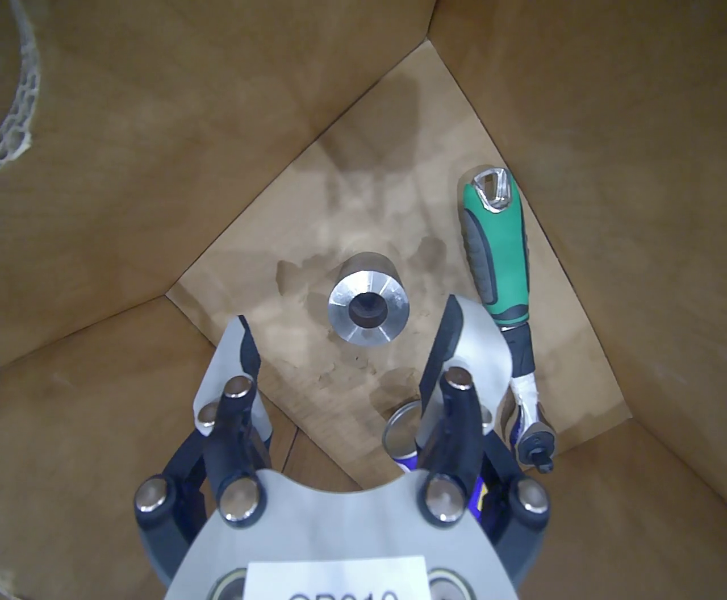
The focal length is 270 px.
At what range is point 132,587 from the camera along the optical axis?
0.311 ft

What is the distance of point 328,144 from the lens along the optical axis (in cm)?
14.8

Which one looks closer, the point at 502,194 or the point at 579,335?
the point at 502,194

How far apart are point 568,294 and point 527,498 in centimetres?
14.5

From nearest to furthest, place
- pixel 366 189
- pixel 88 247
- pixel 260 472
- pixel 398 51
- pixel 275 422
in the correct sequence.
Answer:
pixel 260 472
pixel 88 247
pixel 398 51
pixel 366 189
pixel 275 422

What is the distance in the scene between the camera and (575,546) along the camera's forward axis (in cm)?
15.9

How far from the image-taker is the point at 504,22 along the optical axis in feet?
0.263

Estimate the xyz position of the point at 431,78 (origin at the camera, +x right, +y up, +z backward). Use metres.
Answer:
(0.042, 0.115, -0.133)

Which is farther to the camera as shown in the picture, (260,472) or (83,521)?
(83,521)

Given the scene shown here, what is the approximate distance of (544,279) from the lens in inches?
6.49

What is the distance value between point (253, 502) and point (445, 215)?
156 mm

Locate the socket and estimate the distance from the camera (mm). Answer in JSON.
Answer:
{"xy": [368, 305], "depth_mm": 139}

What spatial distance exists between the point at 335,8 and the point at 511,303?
0.150 m

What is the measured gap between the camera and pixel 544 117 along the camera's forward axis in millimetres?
95

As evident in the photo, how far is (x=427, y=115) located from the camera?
0.459 feet

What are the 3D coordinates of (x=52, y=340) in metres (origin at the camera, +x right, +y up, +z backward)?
(-0.133, -0.017, -0.116)

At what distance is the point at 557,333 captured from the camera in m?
0.176

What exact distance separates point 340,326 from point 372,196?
0.079 metres
